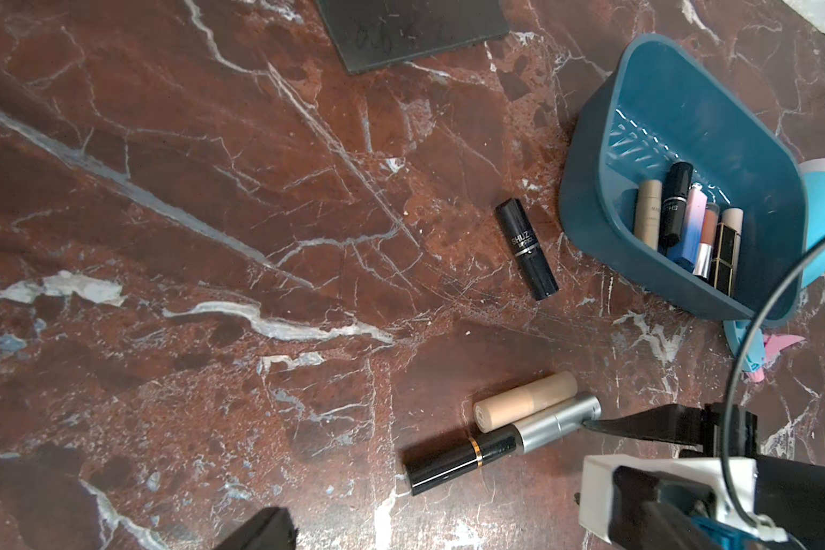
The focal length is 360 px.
Relative to where the gripper currently aims, the teal storage box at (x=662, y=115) lies 18.2 centimeters right and 9.6 centimeters up.
Along the gripper's pointing direction, the teal storage box lies ahead of the fingertips by 31.4 centimeters.
